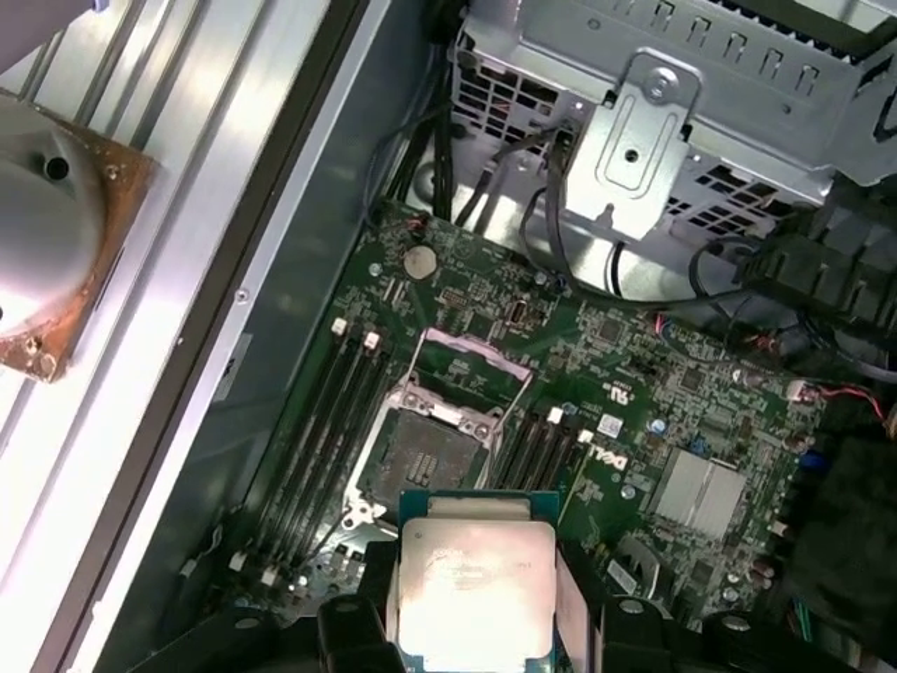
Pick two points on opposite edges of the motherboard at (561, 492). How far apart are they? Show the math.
Real size ≈ 30.6 cm
Endpoints: (294, 386), (771, 576)
Size in pixels = √((771 - 294)² + (576 - 386)²) = 513 px
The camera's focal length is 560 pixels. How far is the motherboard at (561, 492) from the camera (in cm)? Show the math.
Depth = focal length × real size / size in pixels = 560 × 30.6 / 513 = 33.4 cm
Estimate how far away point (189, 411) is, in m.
0.19
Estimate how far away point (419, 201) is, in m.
0.36
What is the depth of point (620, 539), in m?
0.34
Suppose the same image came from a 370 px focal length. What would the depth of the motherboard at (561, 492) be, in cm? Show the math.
Depth = focal length × real size / size in pixels = 370 × 30.6 / 513 = 22.1 cm
